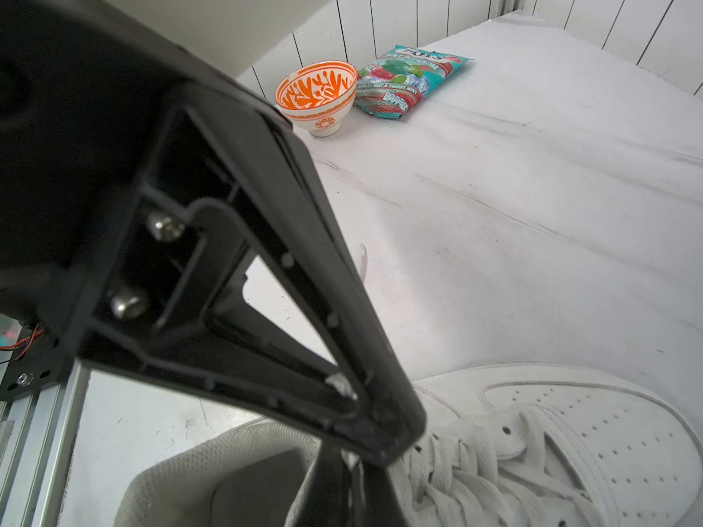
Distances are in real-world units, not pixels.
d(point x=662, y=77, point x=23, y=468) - 0.783 m
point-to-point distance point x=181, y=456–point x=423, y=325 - 0.186 m
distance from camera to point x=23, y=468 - 0.258 m
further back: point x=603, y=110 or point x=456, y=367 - Point x=603, y=110
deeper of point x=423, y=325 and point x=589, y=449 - Point x=423, y=325
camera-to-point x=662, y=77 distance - 0.365 m
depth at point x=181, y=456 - 0.144 m
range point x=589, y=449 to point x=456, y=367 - 0.093 m
